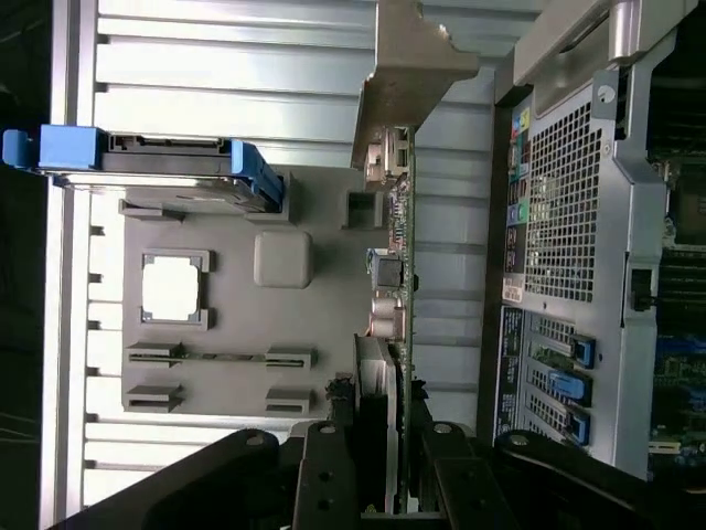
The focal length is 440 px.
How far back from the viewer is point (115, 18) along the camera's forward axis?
363 millimetres

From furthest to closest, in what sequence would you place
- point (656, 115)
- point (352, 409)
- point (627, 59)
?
1. point (656, 115)
2. point (627, 59)
3. point (352, 409)

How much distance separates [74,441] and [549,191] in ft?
1.405

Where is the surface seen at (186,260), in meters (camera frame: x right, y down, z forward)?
(-0.132, -0.008, 0.346)

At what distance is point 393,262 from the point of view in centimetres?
13.8

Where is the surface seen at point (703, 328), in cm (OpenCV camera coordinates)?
(29.0, 4.8, 35.5)

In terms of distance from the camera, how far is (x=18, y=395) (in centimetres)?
122.6

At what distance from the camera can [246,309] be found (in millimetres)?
362

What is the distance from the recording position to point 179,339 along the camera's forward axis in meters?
0.360

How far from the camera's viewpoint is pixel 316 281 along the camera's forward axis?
36.3 cm

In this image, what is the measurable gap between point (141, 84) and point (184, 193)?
0.193 meters

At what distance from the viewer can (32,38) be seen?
1.205 m

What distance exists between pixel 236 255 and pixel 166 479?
28.7 cm

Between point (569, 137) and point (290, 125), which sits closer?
point (569, 137)

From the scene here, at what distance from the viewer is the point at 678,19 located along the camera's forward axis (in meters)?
0.201

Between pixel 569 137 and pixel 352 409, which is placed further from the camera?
pixel 569 137

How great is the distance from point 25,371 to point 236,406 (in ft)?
3.965

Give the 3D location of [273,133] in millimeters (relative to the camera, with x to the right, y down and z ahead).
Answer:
(-66, -115, 365)

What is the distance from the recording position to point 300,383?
1.195ft

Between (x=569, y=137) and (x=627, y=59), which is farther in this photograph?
(x=569, y=137)

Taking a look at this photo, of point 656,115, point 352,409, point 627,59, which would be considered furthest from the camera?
point 656,115

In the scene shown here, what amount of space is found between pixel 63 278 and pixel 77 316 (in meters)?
0.034

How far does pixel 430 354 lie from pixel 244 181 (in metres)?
0.226
